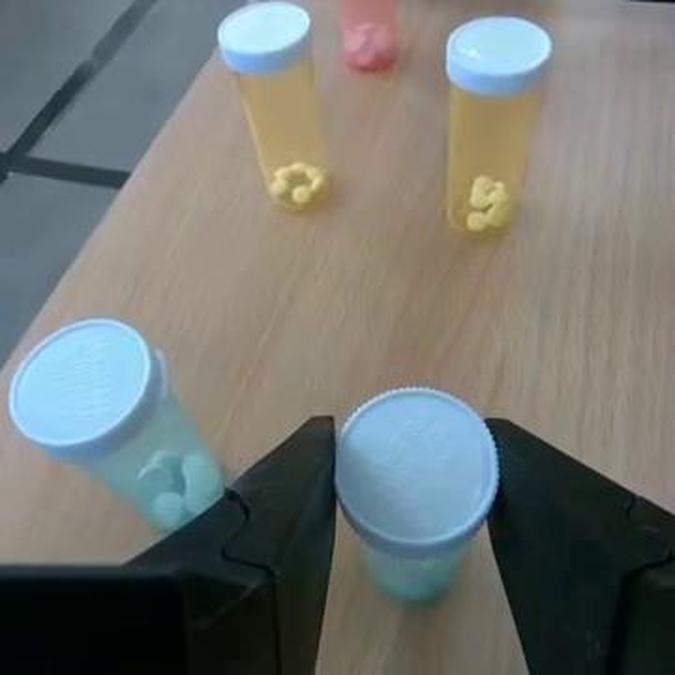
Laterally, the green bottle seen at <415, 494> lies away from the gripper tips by 2 millimeters to the left.
